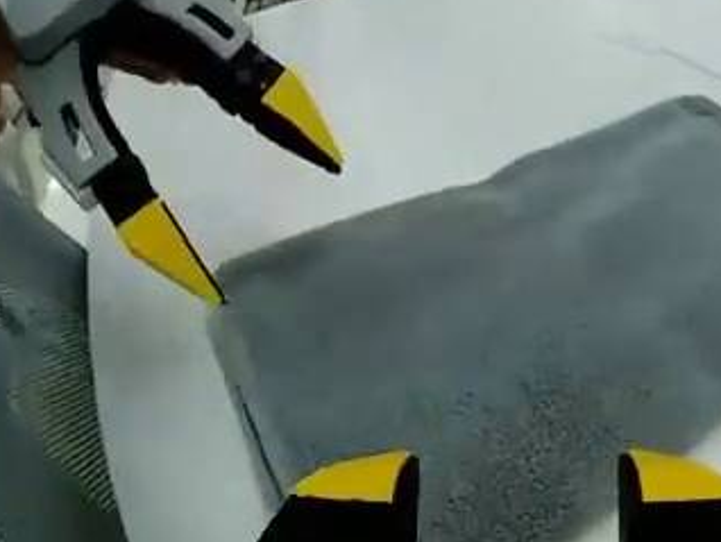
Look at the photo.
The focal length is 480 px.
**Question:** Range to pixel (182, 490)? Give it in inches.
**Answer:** 7.1 in.

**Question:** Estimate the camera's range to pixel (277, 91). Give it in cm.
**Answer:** 19.9 cm.

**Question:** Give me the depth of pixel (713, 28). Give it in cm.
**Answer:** 44.6 cm.

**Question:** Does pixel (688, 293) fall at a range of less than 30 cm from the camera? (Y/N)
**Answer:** Y.

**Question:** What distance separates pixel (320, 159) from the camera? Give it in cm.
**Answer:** 21.4 cm.

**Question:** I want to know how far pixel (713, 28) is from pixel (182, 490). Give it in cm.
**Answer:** 72.1 cm.

